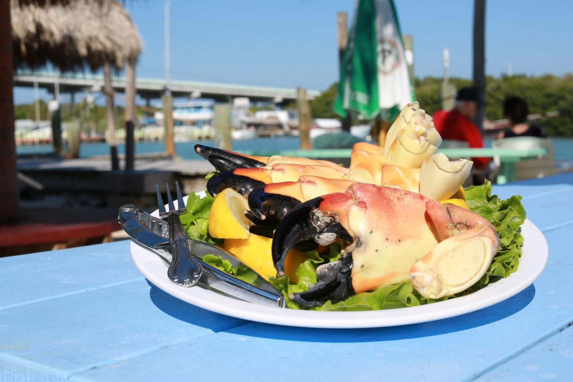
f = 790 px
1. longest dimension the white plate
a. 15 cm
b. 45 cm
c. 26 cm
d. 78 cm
c
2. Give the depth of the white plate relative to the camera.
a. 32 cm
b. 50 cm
b
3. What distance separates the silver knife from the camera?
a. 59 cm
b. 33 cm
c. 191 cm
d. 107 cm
a
